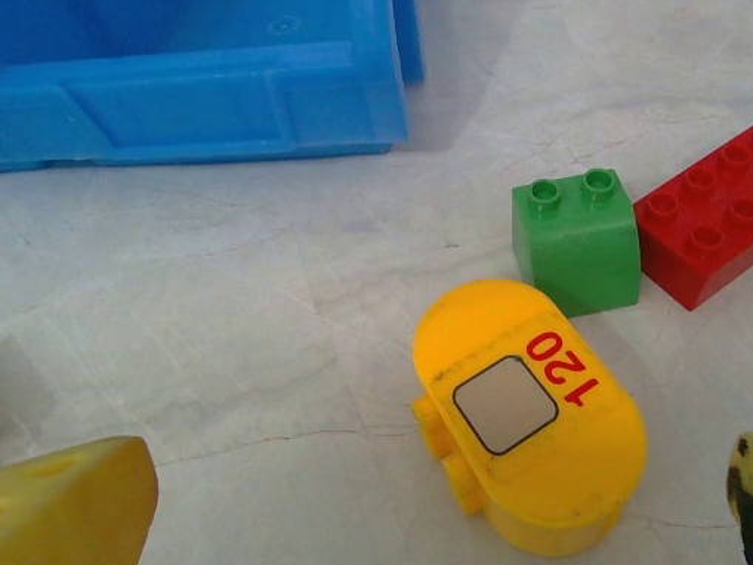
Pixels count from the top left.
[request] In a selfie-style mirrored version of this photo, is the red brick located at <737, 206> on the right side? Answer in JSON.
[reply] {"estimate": "no"}
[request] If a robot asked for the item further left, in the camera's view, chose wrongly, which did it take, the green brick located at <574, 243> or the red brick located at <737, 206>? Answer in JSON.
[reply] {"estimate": "the red brick"}
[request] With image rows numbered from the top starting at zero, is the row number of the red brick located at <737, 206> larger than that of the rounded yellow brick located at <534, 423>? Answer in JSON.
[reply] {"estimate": "no"}
